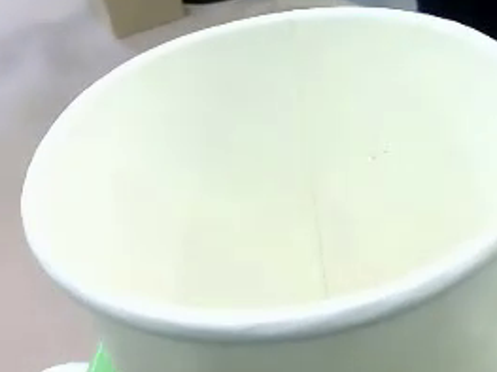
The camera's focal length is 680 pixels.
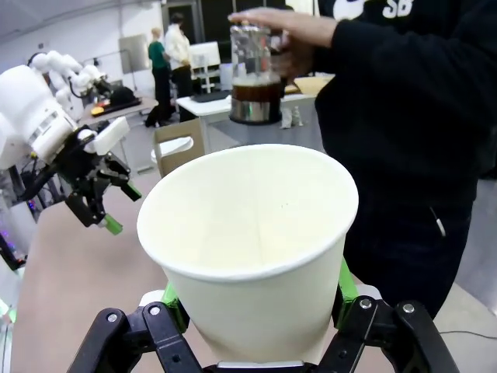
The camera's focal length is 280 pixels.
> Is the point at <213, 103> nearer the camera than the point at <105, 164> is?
no
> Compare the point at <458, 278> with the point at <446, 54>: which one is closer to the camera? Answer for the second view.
Depth-wise, of the point at <458, 278> and the point at <446, 54>, the nearer is the point at <446, 54>.
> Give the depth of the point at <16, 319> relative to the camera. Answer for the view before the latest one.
The depth at the point at <16, 319> is 35.5 cm.
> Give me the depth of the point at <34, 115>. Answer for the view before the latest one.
Measured from the camera, the point at <34, 115> is 57.6 cm away.
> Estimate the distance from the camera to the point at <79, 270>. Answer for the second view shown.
The point at <79, 270> appears at a camera distance of 48.6 cm.
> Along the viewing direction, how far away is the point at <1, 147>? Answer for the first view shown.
The distance from the camera to the point at <1, 147> comes out to 53.5 cm.
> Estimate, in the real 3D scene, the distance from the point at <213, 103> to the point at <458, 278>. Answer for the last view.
The vector from the point at <213, 103> to the point at <458, 278> has a length of 189.5 cm.
